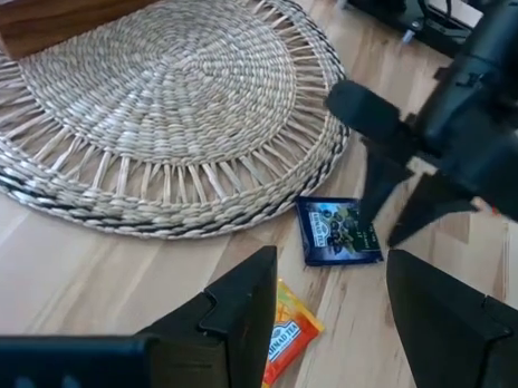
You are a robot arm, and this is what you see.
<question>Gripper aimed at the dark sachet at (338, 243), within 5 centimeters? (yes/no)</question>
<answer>no</answer>
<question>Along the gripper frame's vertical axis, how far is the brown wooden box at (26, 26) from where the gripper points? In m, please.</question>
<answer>up: 0.091 meters</answer>
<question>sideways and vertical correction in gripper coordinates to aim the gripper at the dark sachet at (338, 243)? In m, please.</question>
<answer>right: 0.017 meters and down: 0.086 meters</answer>
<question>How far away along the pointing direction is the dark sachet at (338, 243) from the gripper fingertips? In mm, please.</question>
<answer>191 millimeters</answer>
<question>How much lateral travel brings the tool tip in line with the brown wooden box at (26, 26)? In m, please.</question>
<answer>left: 0.235 meters</answer>
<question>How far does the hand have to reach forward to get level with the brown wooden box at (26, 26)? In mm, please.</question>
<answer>219 millimeters</answer>
